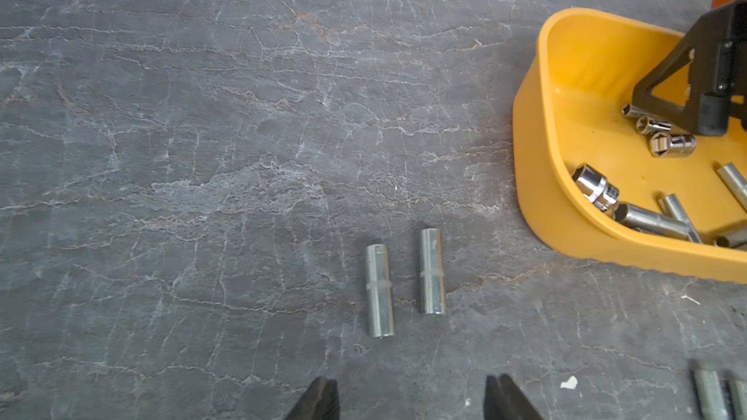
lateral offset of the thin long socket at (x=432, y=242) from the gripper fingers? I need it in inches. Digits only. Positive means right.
0.5

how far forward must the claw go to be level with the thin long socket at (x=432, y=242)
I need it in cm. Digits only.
11.0

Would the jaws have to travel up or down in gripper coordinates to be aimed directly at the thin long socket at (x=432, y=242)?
down

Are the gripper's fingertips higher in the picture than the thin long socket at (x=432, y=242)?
no

